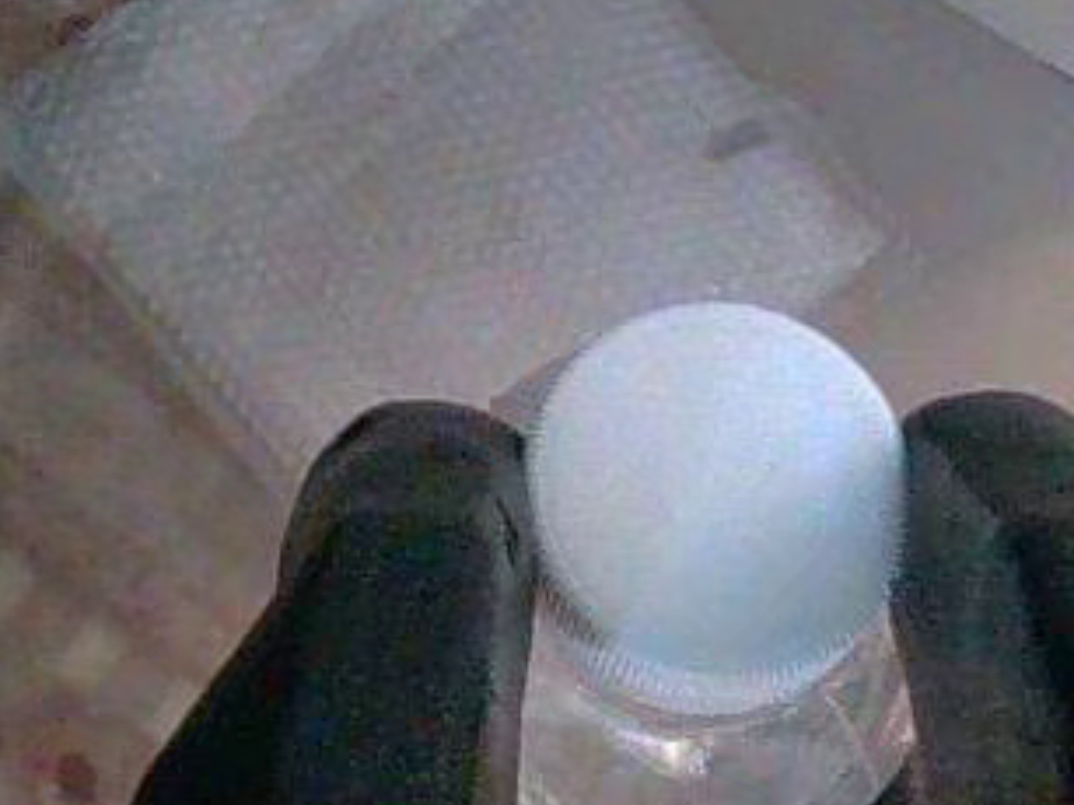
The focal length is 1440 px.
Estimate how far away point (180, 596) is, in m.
0.666
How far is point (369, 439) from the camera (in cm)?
9.5
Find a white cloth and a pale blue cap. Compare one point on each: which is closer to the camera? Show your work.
White cloth: pixel (425, 134), depth ≈ 64.8 cm
Pale blue cap: pixel (718, 491), depth ≈ 9.6 cm
Compare the depths: 9.6 < 64.8
Closer: pale blue cap
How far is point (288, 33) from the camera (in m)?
0.654
